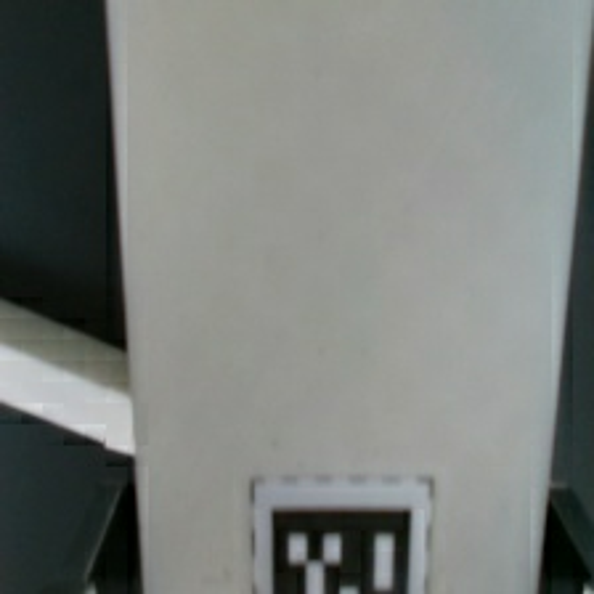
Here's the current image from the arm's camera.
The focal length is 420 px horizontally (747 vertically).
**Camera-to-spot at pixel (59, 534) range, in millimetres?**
285 mm

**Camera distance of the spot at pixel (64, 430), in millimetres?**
271 mm

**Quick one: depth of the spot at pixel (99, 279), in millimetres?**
254 mm

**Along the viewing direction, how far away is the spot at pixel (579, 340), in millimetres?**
270 mm

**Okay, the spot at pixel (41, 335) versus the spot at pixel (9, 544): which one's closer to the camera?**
the spot at pixel (41, 335)

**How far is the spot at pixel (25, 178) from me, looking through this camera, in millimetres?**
245 mm

